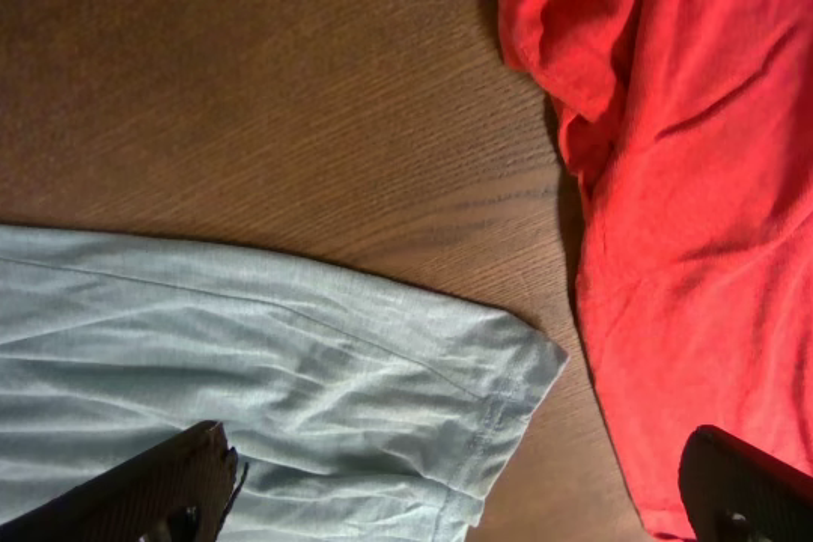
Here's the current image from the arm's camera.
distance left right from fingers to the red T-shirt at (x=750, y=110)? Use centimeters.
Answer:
right 13 cm
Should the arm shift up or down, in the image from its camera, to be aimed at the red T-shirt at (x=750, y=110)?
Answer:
up
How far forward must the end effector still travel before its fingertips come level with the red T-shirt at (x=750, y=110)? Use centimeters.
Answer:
around 15 cm
